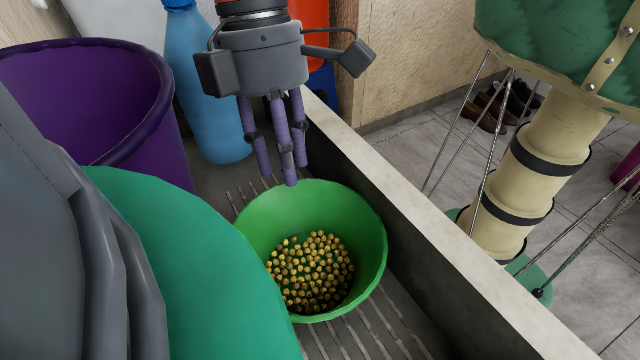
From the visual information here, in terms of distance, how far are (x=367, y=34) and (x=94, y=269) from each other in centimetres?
143.0

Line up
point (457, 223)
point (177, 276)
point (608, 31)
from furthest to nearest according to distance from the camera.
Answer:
point (457, 223)
point (608, 31)
point (177, 276)

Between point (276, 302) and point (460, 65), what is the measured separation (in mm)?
1993

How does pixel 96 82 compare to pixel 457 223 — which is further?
pixel 457 223

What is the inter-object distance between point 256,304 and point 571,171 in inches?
25.78

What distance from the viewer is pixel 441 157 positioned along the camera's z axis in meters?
1.626

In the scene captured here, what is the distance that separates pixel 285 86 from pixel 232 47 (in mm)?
53

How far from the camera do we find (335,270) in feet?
1.190

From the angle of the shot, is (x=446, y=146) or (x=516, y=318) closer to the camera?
(x=516, y=318)

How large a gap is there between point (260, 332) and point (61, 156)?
8.2 centimetres

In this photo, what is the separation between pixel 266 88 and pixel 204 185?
249 millimetres

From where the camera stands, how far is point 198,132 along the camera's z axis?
1.474 ft

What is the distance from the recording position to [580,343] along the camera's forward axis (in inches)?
8.55

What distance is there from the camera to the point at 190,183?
370mm

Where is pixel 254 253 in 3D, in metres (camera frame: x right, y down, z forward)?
(-0.026, 0.030, 0.126)

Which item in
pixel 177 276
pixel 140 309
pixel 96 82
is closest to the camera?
pixel 140 309

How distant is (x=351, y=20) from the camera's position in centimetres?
129.7

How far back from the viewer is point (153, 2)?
1.837 metres

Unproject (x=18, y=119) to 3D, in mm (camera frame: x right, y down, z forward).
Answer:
(-62, -13, 64)

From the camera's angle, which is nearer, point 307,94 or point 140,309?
point 140,309

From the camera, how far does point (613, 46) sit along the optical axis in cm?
32.4

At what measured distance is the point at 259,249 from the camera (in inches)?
14.43

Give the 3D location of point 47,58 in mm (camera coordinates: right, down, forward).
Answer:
(-311, -139, 355)
